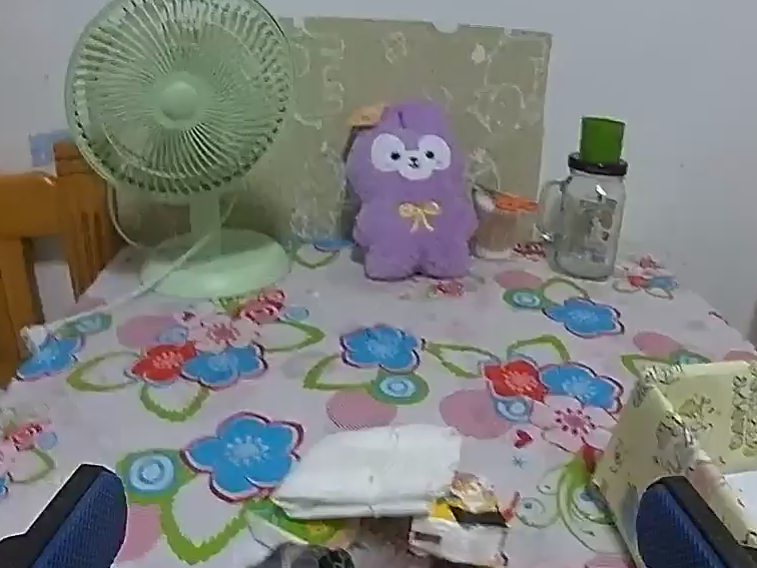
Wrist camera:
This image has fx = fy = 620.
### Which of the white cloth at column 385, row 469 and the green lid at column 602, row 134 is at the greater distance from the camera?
the green lid

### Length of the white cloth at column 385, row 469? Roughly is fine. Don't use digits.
nine centimetres

